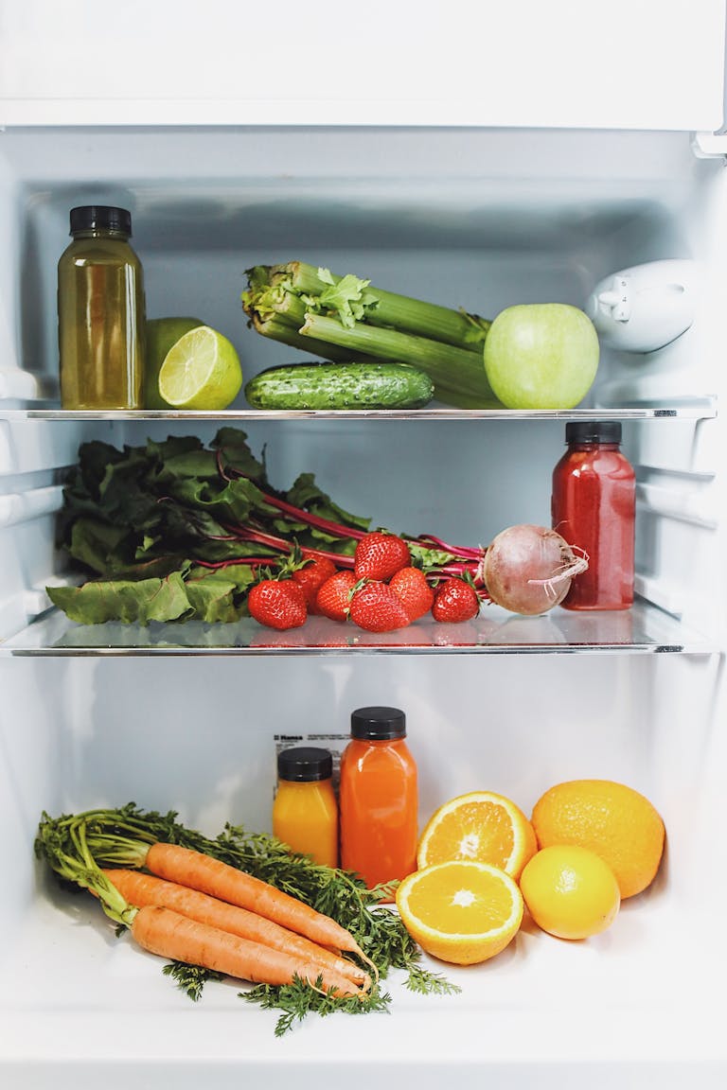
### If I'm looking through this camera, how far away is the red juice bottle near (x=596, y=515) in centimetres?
115.0 cm

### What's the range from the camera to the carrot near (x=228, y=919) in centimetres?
111.2 cm

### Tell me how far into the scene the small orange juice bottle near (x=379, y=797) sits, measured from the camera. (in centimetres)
116.8 cm

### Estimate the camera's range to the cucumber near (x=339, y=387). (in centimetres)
111.2 cm

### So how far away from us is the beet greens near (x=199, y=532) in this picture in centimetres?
118.5 cm

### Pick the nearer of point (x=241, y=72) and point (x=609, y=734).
point (x=241, y=72)

